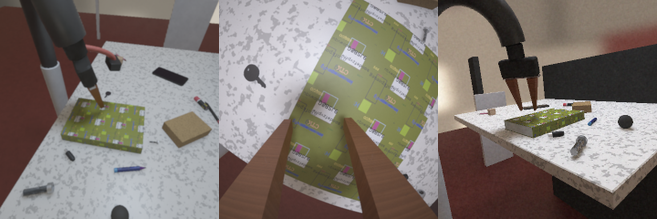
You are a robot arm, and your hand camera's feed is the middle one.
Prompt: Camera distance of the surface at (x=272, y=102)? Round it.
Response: ~18 centimeters

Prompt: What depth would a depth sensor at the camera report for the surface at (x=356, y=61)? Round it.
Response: ~14 centimeters

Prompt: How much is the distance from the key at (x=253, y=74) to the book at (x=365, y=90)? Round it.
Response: ~15 centimeters

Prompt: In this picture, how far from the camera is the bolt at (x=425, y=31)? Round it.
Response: ~16 centimeters

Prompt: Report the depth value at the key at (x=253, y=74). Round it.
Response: ~17 centimeters

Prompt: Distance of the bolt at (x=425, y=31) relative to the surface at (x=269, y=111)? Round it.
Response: ~27 centimeters

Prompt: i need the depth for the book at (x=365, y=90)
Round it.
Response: ~15 centimeters

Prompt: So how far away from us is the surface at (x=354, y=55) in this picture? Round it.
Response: ~14 centimeters

